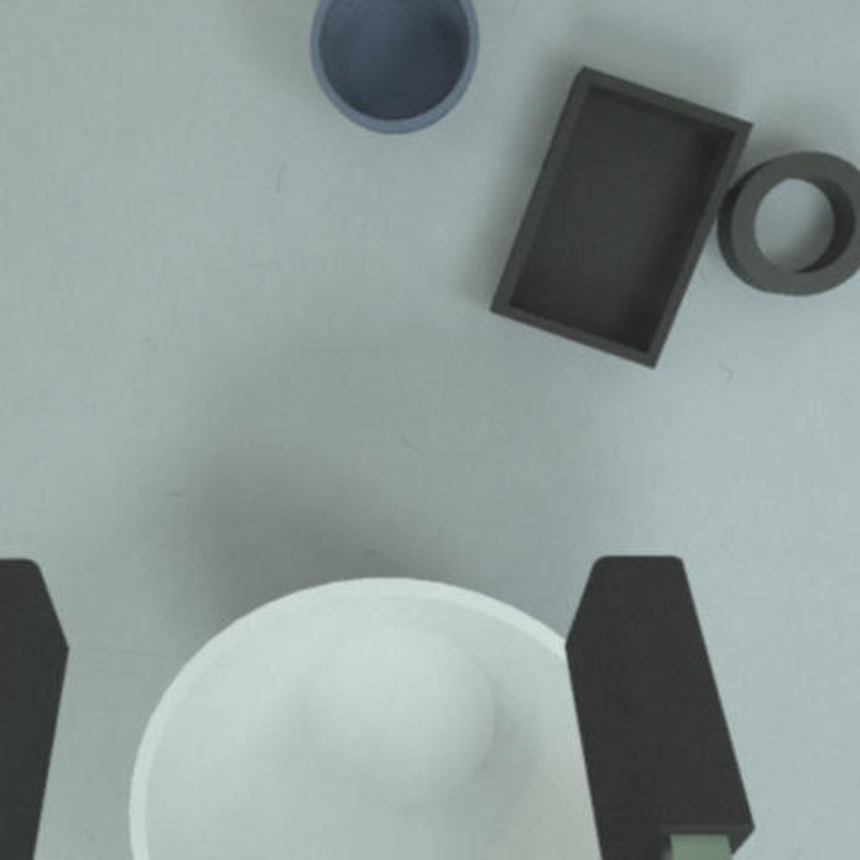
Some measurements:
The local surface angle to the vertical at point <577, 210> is 90°.
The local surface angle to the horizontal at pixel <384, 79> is 0°.
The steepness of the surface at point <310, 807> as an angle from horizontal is 60°.
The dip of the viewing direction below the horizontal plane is 81°.
